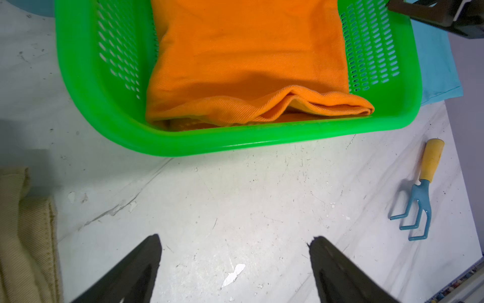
The three-part move needed to put the fingertips on the green basket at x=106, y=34 is 3.9 inches left, 4.0 inches up and 3.4 inches forward.
